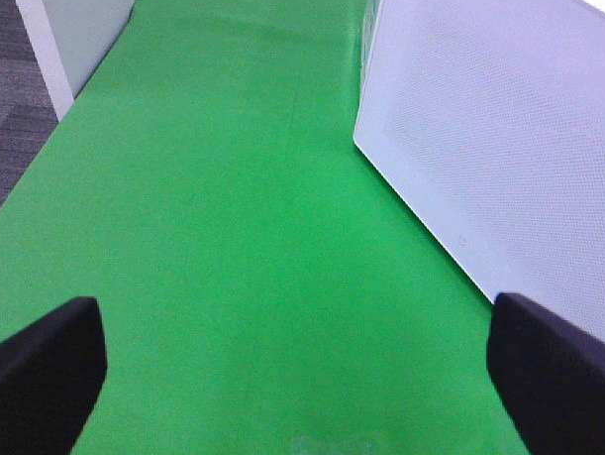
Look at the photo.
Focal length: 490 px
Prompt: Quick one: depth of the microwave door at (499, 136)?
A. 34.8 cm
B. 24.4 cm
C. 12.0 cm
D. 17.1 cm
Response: A

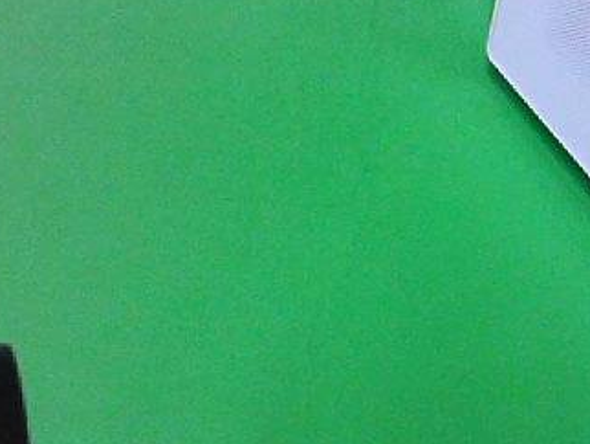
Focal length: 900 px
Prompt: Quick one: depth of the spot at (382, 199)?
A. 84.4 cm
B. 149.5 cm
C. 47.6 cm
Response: C

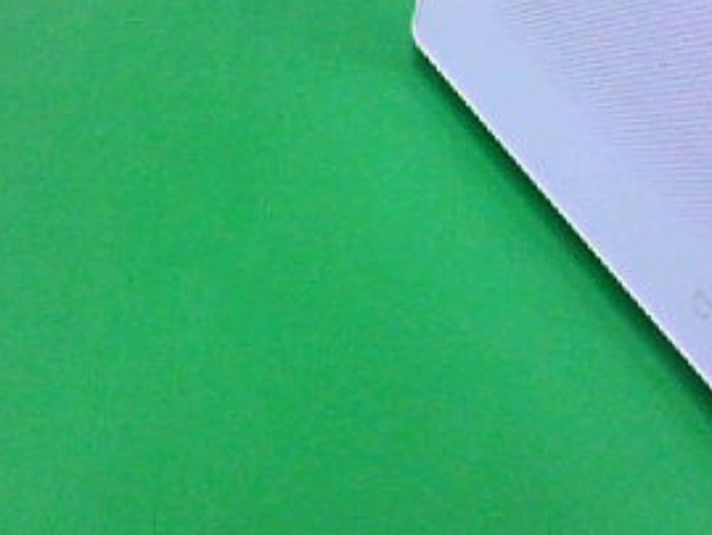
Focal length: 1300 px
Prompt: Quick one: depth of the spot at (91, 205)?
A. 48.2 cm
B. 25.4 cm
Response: A

